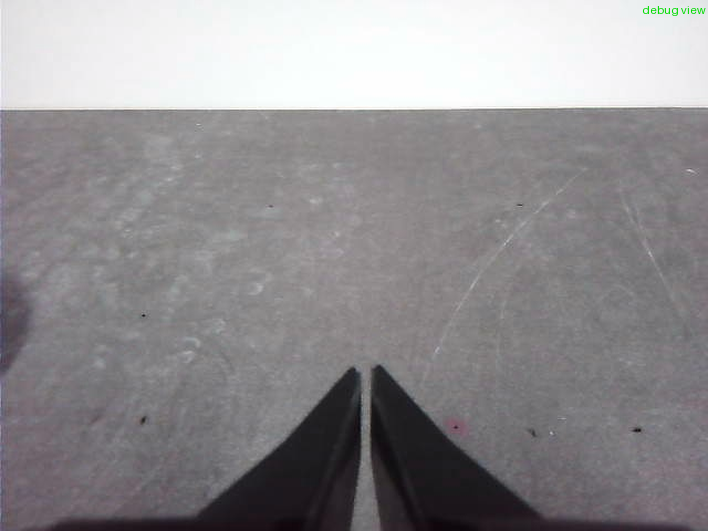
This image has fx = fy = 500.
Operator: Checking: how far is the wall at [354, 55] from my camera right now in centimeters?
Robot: About 65.0 centimeters.
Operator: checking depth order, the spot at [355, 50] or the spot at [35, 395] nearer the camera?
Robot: The spot at [35, 395].
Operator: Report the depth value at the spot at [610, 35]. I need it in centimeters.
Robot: About 63.6 centimeters.
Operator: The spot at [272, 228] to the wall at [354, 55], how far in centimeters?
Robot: About 33.8 centimeters.
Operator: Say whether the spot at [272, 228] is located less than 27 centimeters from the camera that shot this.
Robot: No.
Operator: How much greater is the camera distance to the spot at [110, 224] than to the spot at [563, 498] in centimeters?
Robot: About 20.4 centimeters.
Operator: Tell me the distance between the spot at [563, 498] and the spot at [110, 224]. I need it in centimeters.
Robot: About 39.1 centimeters.
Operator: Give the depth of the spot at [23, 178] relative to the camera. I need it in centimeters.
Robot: About 50.6 centimeters.
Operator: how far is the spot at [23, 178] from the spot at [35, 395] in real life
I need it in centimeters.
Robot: About 32.9 centimeters.
